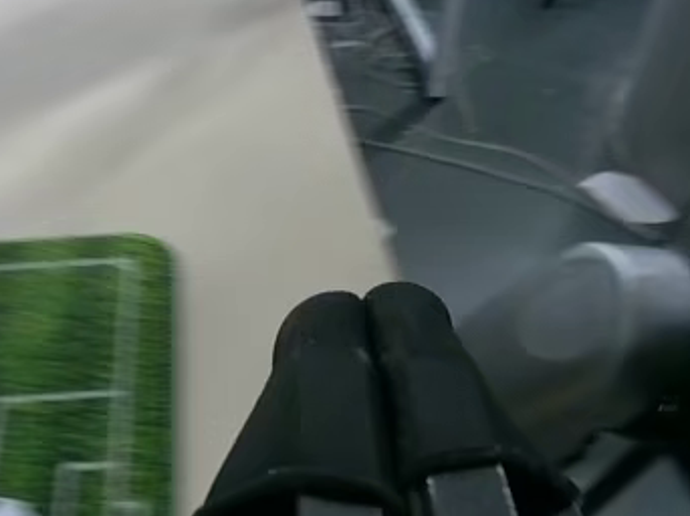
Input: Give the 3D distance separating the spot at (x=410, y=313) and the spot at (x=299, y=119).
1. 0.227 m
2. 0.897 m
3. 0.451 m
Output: 1.
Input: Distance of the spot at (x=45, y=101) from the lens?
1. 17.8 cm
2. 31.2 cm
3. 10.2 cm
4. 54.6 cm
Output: 2.
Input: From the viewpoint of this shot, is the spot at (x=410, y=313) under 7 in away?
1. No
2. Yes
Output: 2.
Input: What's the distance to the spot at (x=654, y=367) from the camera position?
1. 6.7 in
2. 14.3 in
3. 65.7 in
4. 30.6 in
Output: 2.
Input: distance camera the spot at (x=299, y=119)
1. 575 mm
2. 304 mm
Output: 2.
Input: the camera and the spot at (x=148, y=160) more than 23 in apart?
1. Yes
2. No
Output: 2.
